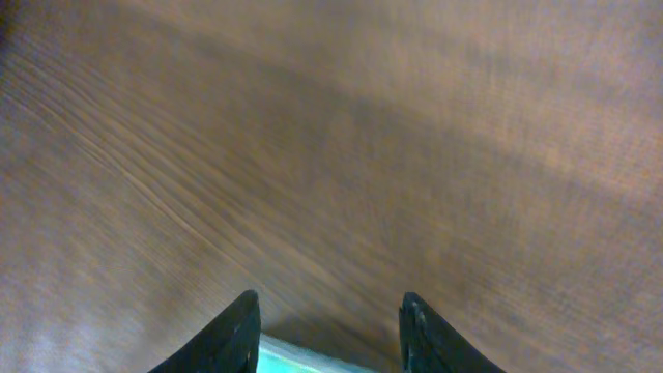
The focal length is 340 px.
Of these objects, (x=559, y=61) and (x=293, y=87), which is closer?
(x=559, y=61)

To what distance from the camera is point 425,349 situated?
0.233ft

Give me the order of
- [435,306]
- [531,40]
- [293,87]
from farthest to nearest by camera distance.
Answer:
[293,87]
[531,40]
[435,306]

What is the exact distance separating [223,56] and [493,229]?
184 millimetres

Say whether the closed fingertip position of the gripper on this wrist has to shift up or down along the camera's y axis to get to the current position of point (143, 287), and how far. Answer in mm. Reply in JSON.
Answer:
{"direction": "down", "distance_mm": 20}

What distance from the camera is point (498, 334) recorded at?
12.7 centimetres

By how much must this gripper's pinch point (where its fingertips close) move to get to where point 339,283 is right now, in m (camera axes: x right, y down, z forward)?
(0.005, 0.009, 0.055)

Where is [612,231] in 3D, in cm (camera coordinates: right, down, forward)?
(10.8, 1.8, 12.6)

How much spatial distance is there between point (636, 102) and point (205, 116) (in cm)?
21.1

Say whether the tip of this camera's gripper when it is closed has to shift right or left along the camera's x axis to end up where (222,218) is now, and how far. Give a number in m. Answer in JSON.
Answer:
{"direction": "left", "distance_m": 0.056}

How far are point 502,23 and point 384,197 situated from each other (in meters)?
0.105

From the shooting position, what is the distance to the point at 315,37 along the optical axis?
7.69 inches

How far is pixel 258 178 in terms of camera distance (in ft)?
0.584

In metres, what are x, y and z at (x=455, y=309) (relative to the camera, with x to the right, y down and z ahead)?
(0.051, 0.050, 0.134)

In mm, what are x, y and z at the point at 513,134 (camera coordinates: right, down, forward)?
(82, -23, 147)

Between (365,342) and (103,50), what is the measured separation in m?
0.273

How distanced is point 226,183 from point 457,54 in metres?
0.137

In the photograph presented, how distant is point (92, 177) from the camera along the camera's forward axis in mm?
213

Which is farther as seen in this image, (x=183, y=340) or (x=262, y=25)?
(x=262, y=25)

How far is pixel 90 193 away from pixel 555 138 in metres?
0.257

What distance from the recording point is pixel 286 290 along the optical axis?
15.5cm

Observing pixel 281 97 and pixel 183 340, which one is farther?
pixel 281 97

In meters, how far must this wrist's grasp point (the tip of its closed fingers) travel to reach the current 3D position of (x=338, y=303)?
0.055

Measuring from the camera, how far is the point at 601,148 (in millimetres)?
136

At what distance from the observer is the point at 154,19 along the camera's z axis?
244 mm

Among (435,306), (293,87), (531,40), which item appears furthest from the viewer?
(293,87)

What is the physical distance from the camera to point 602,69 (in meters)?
0.145
